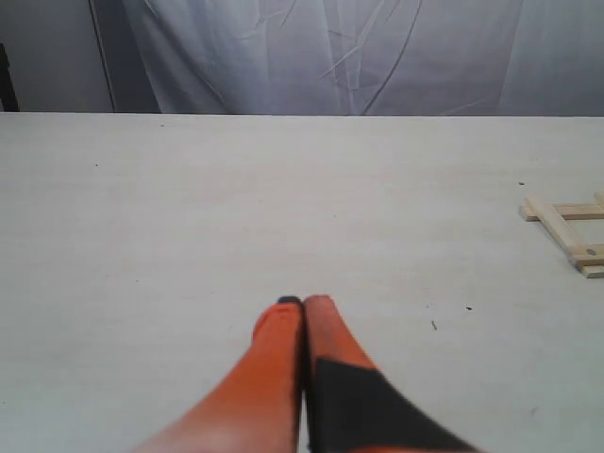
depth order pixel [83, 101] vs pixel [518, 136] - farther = Pixel [83, 101]
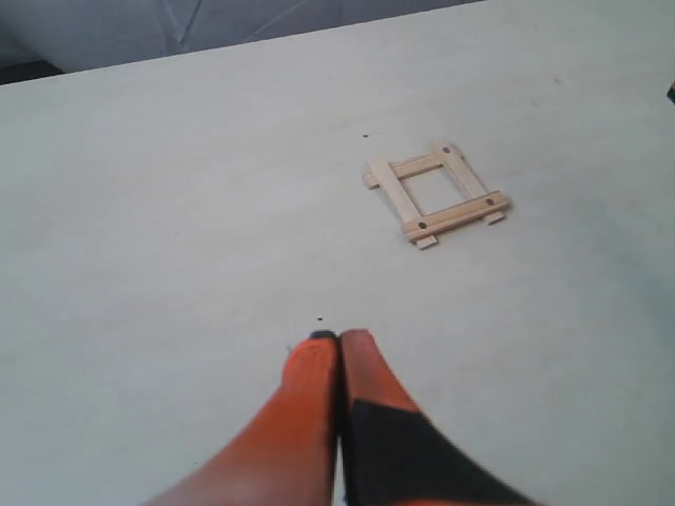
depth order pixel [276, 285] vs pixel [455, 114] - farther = Pixel [455, 114]
